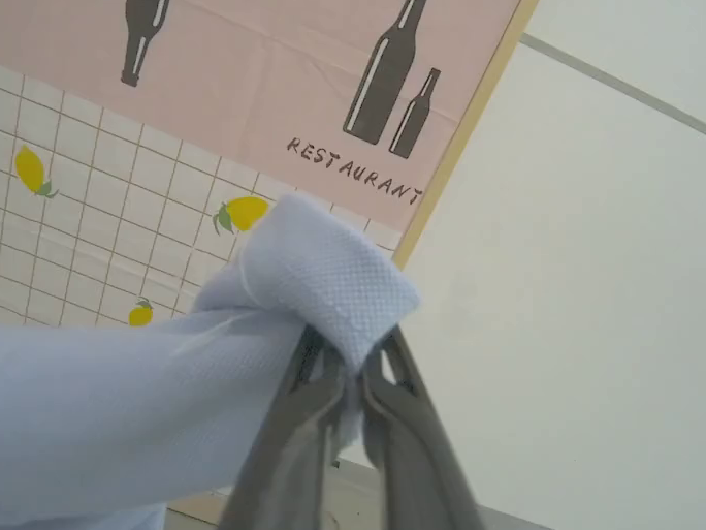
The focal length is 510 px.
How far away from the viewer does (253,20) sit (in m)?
0.563

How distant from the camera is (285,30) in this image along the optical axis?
1.859 ft

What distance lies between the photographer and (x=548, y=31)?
2.467 ft

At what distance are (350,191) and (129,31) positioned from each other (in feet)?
1.034

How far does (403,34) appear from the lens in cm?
56.7

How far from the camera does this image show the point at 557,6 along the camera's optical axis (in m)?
0.740

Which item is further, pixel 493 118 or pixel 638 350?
pixel 638 350

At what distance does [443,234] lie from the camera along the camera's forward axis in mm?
862

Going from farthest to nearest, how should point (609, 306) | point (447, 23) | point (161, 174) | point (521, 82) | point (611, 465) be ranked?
1. point (611, 465)
2. point (609, 306)
3. point (521, 82)
4. point (161, 174)
5. point (447, 23)

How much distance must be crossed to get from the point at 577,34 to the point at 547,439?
74.2 centimetres

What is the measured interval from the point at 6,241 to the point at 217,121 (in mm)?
348

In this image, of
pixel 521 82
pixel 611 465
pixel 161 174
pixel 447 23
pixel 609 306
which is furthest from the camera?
pixel 611 465

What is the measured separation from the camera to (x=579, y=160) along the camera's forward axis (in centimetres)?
81.5

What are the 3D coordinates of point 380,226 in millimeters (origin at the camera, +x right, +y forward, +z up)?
(35, 644, 48)

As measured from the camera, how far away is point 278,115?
0.602 meters

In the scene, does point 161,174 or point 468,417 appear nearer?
point 161,174

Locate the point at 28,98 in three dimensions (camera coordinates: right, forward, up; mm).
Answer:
(-397, 598, 203)

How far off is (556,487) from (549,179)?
0.663 metres

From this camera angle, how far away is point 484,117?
2.596 feet

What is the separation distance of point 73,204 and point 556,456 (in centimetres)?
99.1

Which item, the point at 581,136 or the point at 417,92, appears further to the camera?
the point at 581,136

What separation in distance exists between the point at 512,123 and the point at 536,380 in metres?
0.483

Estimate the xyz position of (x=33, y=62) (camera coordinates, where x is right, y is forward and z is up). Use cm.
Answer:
(-38.0, 58.2, 24.1)
